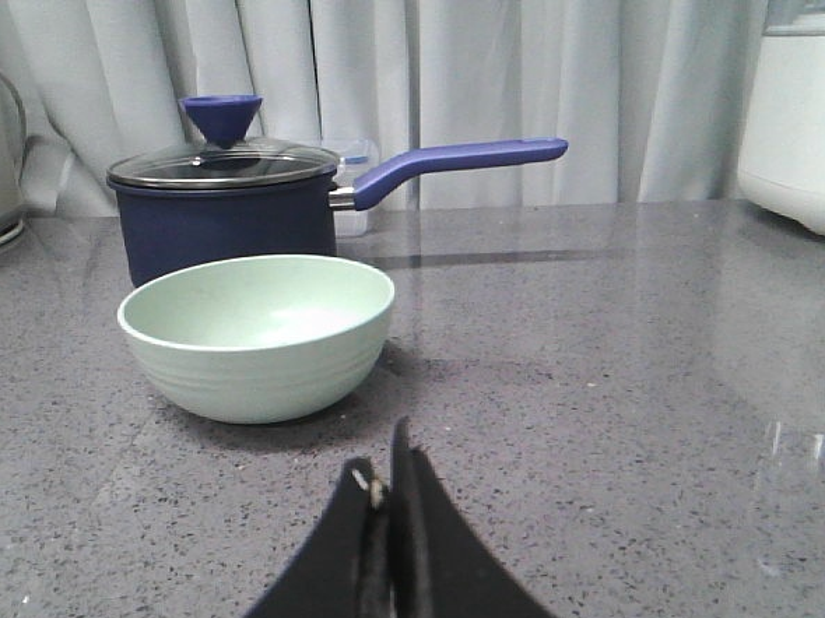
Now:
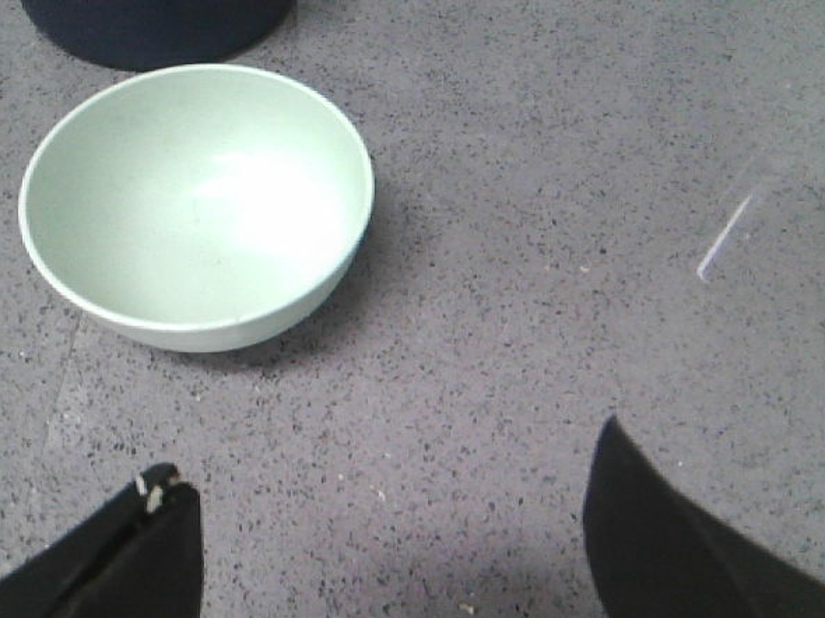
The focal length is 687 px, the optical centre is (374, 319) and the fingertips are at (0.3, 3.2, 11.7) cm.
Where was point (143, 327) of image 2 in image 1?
[213, 350]
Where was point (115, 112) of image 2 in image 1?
[195, 284]
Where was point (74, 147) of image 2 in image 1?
[161, 298]
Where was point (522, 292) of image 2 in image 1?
[537, 399]
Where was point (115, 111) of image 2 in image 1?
[195, 283]
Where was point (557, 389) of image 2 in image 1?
[582, 452]
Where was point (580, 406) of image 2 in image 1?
[607, 461]
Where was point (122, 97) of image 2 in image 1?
[200, 274]
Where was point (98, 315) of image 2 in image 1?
[175, 353]
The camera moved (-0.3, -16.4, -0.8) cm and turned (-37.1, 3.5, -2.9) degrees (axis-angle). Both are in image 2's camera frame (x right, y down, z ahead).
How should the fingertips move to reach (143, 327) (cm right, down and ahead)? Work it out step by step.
Match in image 1: (213, 350)
Lens distortion: small
Without the rotation = (213, 350) rotated by (37.1, -3.5, 2.9) degrees = (137, -171)
Parallax in y = -171 - 327 = -498 px
Pixels from centre = -171 - 319 = -490 px
Depth = (focal length * move down - pixels from centre * move ahead) / parallax = (687 * (-16.4) - (-490) * (-0.8)) / (-498) = (-11266.8 - 392) / (-498) = -11658.8 / (-498) = 23.4 cm
Right of the camera = (x - centre x) * depth / focal length = (143 - 374) * 23.4 / 687 = -7.9 cm
Down from the camera = (y - centre y) * depth / focal length = (327 - 319) * 23.4 / 687 = 0.3 cm
From the fingertips = (right, down, depth) - fingertips = (-7.9, 0.3, 23.4) - (0.3, 3.2, 11.7) = (-8.2, -2.9, 11.7) cm
Is that point where the fingertips would close? no
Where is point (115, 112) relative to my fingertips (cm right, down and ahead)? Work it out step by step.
Match in image 1: (195, 284)
Lens distortion: small
Without the rotation = (195, 284) rotated by (37.1, -3.5, 2.9) degrees = (100, -281)
Parallax in y = -281 - 112 = -393 px
Pixels from centre = -281 - 319 = -600 px
Depth = (focal length * move down - pixels from centre * move ahead) / parallax = (687 * (-16.4) - (-600) * (-0.8)) / (-393) = (-11266.8 - 480) / (-393) = -11746.8 / (-393) = 29.9 cm
Right of the camera ≈ -11.2 cm
Down from the camera ≈ -8.9 cm
From the fingertips = (right, down, depth) - fingertips = (-11.2, -8.9, 29.9) - (0.3, 3.2, 11.7) = (-11.5, -12.1, 18.2) cm
Is that point where the fingertips would close? no
